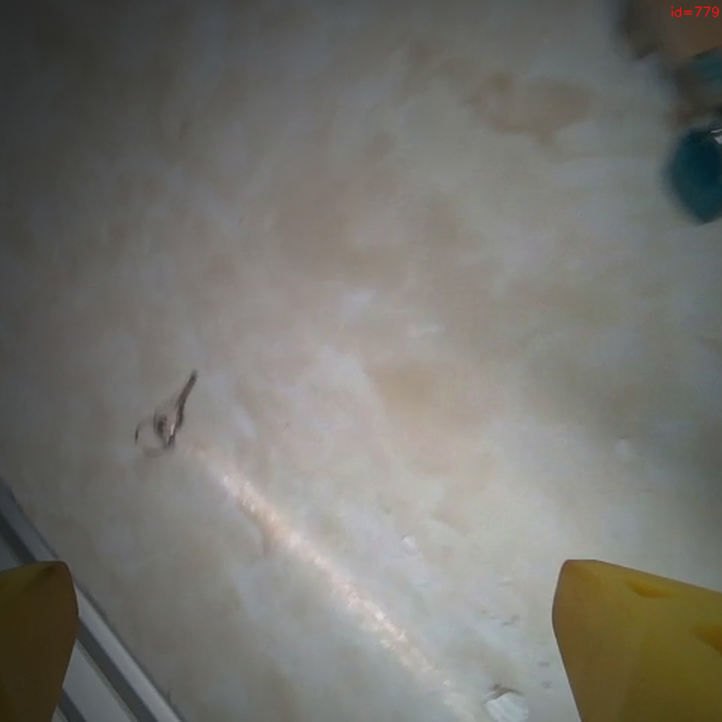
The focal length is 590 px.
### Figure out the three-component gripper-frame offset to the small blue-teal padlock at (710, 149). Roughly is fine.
5 inches to the right, 2 inches up, 4 inches forward.

